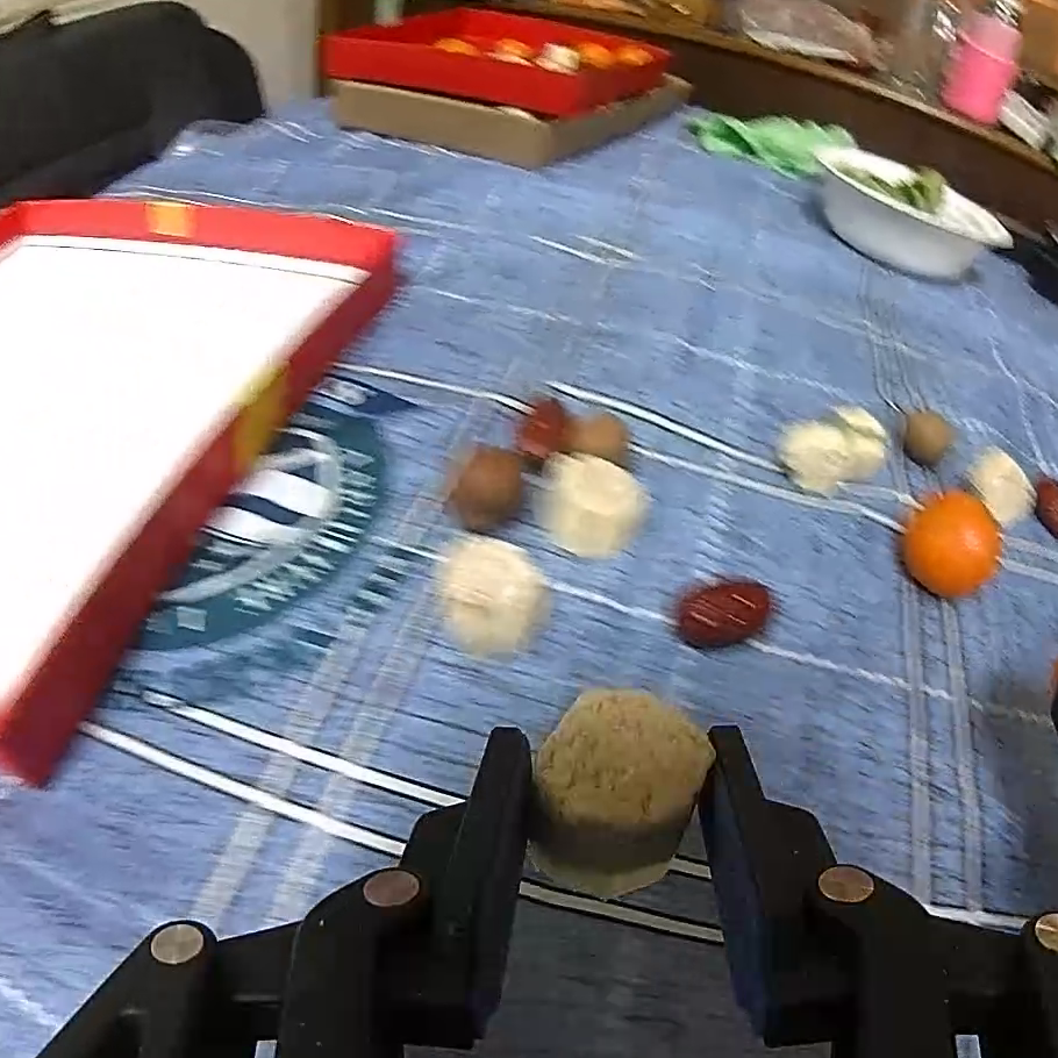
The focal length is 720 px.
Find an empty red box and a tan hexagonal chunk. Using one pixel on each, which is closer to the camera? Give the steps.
Empty red box: pixel (15, 431), depth ≈ 19.4 cm
Tan hexagonal chunk: pixel (616, 788), depth ≈ 10.2 cm
Comparison: 10.2 < 19.4
Answer: tan hexagonal chunk
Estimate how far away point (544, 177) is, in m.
0.432
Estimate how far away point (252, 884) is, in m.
0.130
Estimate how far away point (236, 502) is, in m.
0.201
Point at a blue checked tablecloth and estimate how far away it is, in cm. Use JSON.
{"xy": [713, 304], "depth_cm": 33.5}
